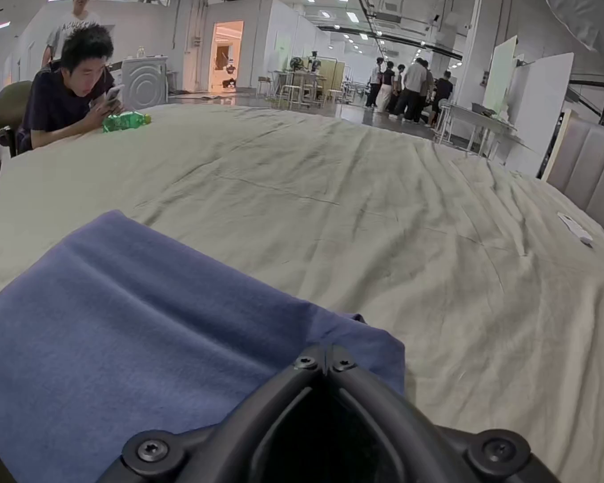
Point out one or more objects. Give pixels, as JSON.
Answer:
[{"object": "blue shirt", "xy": [123, 339]}]

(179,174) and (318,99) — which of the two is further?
(318,99)

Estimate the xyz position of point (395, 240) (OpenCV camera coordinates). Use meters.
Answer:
(0.112, -0.001, 0.288)

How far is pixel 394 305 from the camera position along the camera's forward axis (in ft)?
0.690

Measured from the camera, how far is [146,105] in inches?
81.91

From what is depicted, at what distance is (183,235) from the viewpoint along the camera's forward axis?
0.258m

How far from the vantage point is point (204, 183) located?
0.362 m

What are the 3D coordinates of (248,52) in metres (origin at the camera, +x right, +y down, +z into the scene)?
(-1.639, -5.262, 5.709)

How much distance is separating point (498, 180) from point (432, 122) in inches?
242.73

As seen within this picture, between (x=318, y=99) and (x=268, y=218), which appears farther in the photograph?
(x=318, y=99)

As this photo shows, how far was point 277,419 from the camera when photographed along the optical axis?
0.063 metres

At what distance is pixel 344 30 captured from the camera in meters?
5.672

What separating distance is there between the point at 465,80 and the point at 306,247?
621.5 cm

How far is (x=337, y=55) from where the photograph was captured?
6.069m

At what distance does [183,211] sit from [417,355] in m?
0.295

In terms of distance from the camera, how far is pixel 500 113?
2.518 m

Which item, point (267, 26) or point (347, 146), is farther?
point (267, 26)

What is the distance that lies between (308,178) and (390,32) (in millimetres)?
8111
